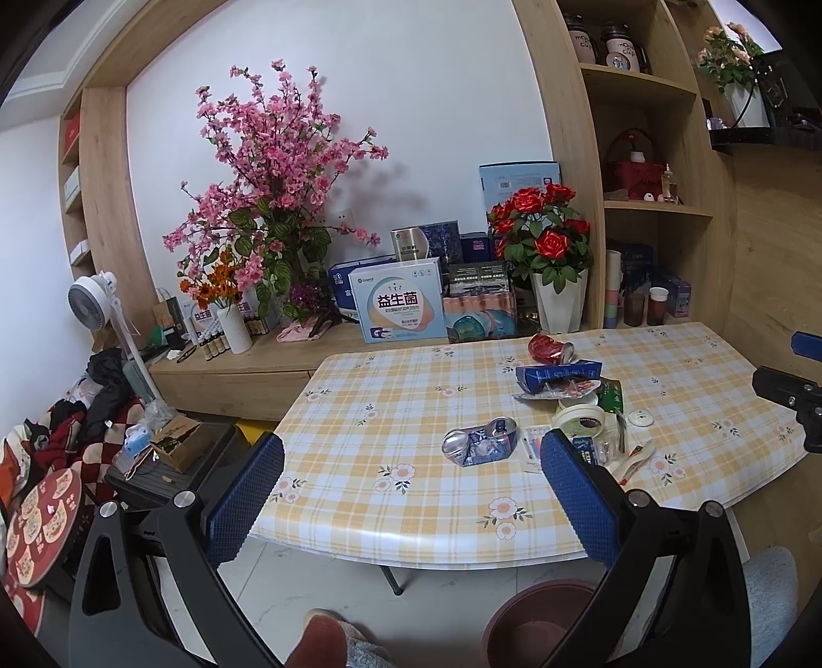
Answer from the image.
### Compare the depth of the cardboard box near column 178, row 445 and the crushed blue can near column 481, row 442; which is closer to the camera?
The crushed blue can

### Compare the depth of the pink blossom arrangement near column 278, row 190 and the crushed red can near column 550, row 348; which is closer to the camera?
The crushed red can

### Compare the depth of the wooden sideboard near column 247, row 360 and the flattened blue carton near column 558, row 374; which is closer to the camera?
The flattened blue carton

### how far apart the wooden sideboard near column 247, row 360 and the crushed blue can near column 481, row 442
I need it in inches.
38.2 in

